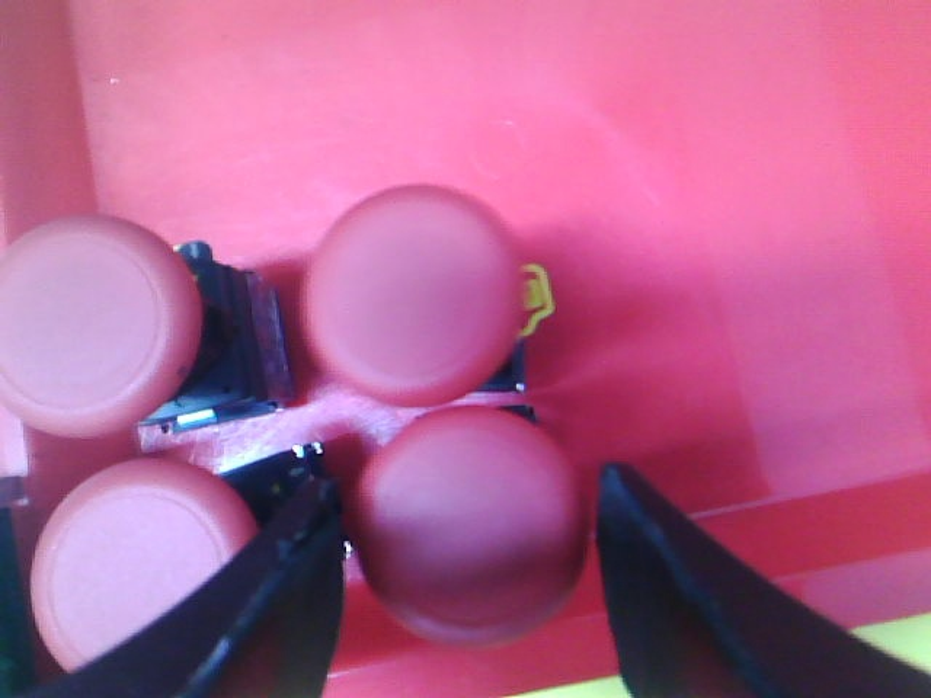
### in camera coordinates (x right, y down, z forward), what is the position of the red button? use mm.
2, 30, 113

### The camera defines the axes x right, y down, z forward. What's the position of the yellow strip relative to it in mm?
116, 79, 185

